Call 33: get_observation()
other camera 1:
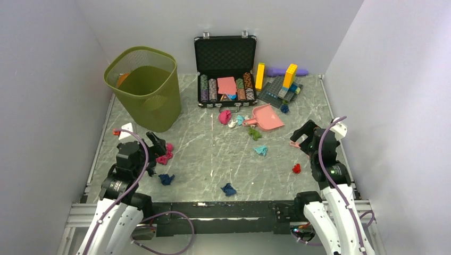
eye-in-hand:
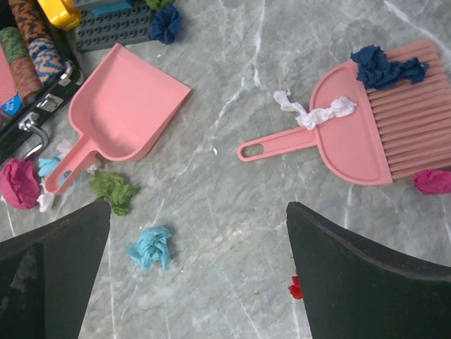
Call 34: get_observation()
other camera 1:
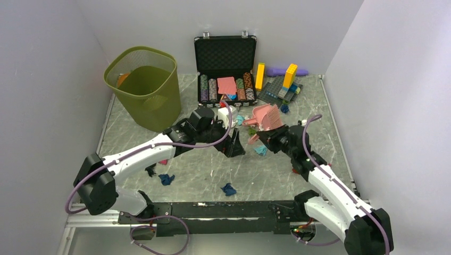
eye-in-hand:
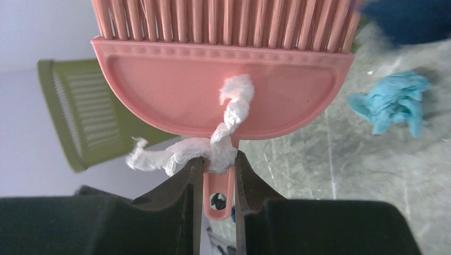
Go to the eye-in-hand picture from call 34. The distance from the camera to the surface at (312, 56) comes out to 97 mm.
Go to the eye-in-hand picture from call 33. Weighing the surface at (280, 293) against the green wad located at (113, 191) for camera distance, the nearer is the surface at (280, 293).
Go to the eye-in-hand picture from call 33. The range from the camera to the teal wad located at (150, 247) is 327 mm.
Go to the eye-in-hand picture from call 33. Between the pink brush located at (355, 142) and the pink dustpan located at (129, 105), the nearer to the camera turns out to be the pink brush.
